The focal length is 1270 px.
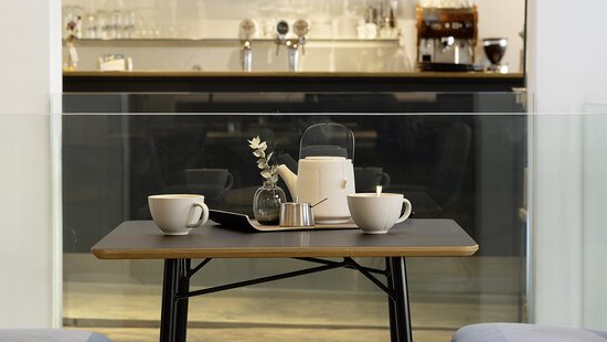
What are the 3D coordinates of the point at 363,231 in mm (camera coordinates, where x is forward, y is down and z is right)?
(2859, 136, 134)

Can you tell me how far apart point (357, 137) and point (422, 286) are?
0.57m

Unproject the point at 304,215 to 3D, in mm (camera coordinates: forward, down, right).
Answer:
(2972, 105, 1)

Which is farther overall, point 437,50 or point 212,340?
point 437,50

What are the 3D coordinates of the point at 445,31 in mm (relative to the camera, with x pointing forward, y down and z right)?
(10146, -1099, 1114)

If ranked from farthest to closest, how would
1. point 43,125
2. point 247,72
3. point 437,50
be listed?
1. point 437,50
2. point 247,72
3. point 43,125

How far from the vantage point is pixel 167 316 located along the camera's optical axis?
2.72m

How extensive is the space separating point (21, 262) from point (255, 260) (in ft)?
2.47

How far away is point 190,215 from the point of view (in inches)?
111

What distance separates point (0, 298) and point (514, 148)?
169 centimetres

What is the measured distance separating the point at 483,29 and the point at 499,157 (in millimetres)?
7031

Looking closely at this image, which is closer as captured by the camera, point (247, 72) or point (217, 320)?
point (217, 320)

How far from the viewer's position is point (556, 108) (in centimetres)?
659

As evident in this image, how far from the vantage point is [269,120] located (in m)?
3.92

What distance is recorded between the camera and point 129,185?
4.07 metres

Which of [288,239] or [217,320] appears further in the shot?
[217,320]

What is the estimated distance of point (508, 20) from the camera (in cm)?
1095

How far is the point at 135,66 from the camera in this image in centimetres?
1061

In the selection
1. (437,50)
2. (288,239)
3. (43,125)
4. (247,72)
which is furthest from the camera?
(437,50)

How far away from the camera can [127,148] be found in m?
4.07

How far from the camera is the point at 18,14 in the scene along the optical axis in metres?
5.56

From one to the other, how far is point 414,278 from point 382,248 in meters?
1.56

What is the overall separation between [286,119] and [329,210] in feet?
3.03
